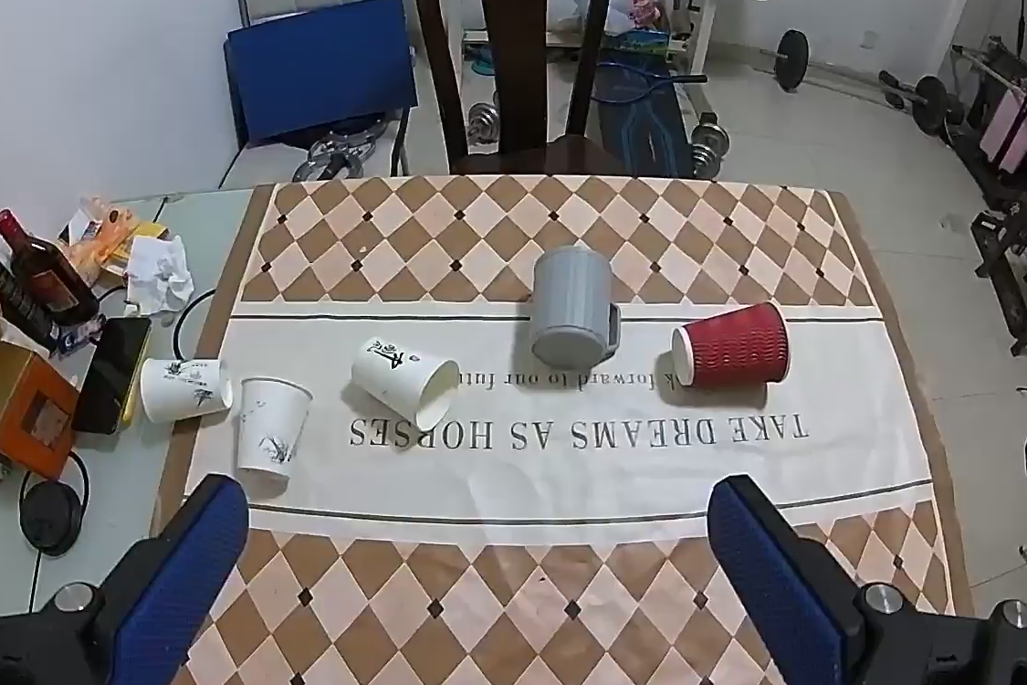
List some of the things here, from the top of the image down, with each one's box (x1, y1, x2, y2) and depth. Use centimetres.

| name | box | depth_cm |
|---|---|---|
| crumpled white tissue | [126, 235, 194, 315] | 65.3 |
| gray mug | [530, 246, 620, 370] | 52.3 |
| red paper cup | [671, 302, 790, 388] | 50.1 |
| black smartphone | [73, 317, 151, 435] | 54.5 |
| white paper cup | [351, 339, 459, 431] | 49.3 |
| white paper cup | [140, 359, 233, 423] | 50.7 |
| white paper cup | [237, 377, 312, 480] | 49.2 |

